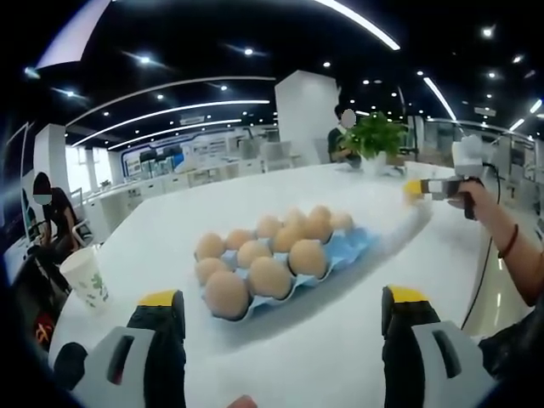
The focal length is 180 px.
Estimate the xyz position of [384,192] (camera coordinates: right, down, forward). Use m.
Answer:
(0.356, -0.050, 0.538)

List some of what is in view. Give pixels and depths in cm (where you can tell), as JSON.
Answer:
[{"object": "blue egg tray", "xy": [355, 246], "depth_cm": 22.2}, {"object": "square white pillar", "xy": [306, 115], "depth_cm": 328.3}, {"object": "paper cup", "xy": [86, 277]}]

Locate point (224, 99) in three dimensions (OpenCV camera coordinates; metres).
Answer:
(-1.523, -2.998, 4.196)

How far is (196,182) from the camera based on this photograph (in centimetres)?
278.6

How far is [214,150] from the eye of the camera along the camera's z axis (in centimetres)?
515.7

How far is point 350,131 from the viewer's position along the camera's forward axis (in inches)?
34.54

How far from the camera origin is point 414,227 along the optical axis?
0.957 feet

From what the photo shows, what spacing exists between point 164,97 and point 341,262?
516.8 cm

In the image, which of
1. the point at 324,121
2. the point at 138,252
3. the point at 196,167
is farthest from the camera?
the point at 324,121

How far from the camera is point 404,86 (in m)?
3.111

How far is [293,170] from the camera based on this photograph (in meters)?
1.174

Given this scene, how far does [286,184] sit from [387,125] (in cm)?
60.5

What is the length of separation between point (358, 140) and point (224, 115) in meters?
5.275

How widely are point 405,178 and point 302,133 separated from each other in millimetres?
3083

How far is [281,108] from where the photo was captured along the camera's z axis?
3828 mm

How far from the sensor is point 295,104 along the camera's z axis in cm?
340.6

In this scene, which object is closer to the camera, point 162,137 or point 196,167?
point 196,167

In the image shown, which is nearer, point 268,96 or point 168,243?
point 168,243
